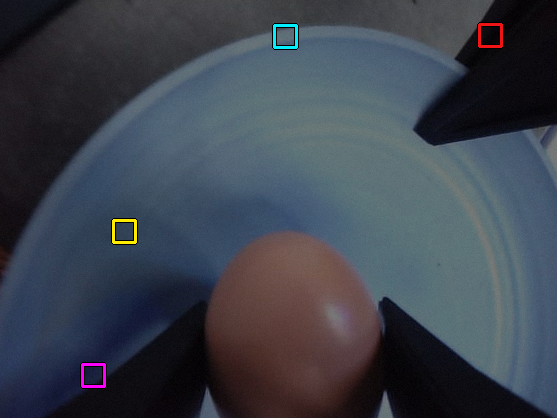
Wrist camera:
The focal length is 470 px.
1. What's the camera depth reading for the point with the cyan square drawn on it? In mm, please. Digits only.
120
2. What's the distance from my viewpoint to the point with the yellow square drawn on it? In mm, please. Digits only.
126
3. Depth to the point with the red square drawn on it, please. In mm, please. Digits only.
135
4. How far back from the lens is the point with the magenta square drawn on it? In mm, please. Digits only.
128
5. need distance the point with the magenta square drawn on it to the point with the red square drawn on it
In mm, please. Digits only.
147
